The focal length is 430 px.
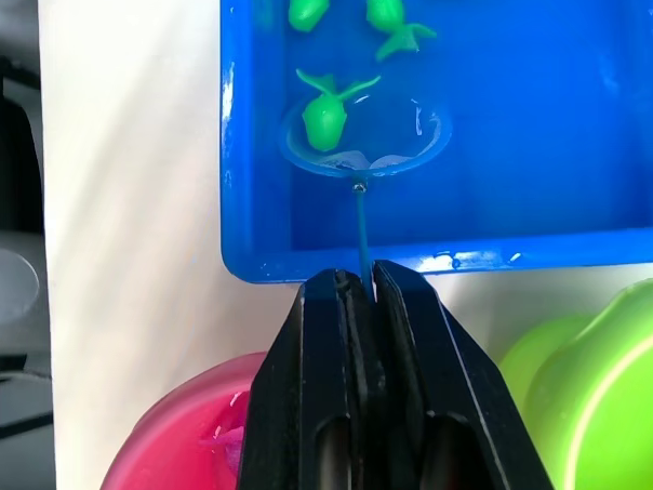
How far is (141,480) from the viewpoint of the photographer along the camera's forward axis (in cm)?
13.5

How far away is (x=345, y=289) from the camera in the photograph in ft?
0.271

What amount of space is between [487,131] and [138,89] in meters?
0.185

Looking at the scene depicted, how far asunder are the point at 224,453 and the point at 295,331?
131mm

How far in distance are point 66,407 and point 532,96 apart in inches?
10.89

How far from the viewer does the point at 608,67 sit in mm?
198

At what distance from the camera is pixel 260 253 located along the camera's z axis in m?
0.145

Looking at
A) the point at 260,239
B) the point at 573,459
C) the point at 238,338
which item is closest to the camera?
the point at 573,459

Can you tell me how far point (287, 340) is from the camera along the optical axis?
0.069 metres

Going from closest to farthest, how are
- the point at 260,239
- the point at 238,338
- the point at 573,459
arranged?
the point at 573,459
the point at 260,239
the point at 238,338

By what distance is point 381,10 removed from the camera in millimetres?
196

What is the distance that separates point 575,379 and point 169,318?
179 mm

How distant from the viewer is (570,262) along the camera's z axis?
13.5 centimetres

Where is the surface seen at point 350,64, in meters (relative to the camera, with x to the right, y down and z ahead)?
(0.012, -0.089, 0.207)

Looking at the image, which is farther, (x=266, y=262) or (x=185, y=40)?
(x=185, y=40)

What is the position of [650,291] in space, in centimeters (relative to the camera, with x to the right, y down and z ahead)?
(9.5, 1.4, 12.0)

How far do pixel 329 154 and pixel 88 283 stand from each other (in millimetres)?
142

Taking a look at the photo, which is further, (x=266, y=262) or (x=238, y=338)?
(x=238, y=338)

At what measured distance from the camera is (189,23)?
0.231m

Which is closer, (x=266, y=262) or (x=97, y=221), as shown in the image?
(x=266, y=262)

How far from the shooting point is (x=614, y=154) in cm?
19.4

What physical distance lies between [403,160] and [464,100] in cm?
4.3

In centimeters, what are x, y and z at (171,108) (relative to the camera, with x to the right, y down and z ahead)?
(-8.4, -7.4, 22.8)
